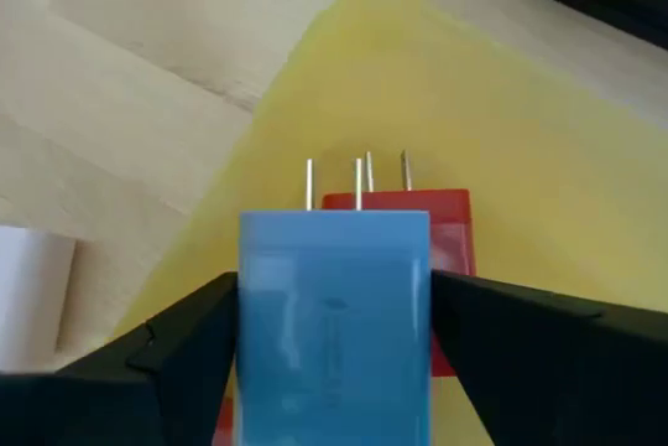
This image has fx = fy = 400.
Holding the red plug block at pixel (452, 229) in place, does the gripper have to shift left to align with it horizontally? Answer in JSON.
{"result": false}
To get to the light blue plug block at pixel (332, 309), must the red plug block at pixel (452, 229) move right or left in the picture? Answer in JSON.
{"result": "left"}
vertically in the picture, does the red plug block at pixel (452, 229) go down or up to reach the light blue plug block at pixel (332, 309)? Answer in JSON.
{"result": "down"}
